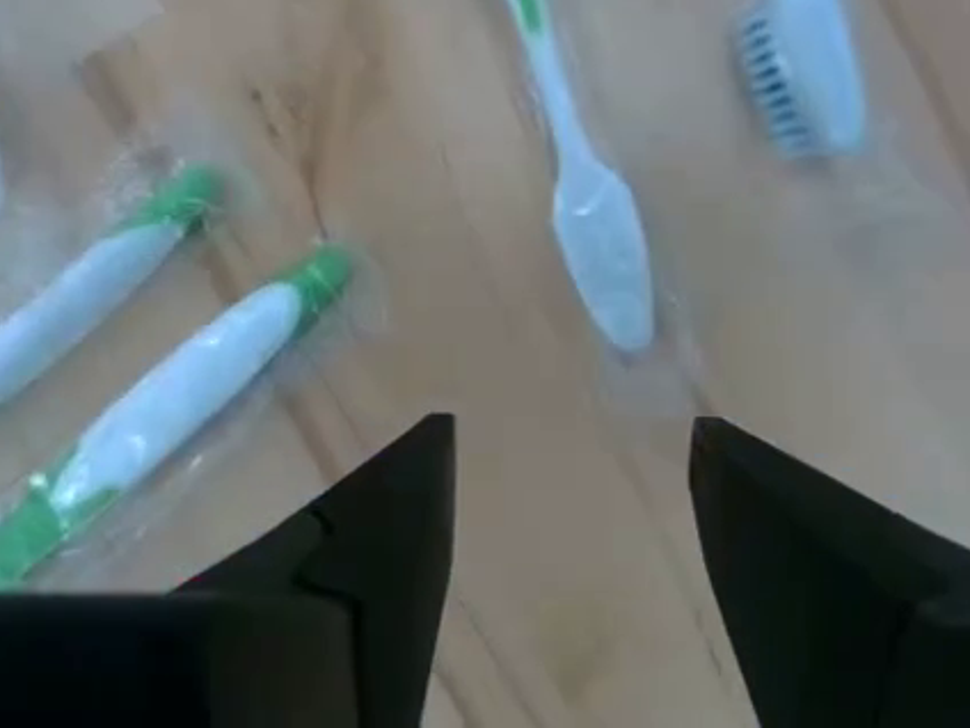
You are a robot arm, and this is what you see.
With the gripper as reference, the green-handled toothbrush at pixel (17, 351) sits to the left.
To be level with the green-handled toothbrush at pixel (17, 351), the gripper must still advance 0.03 metres.
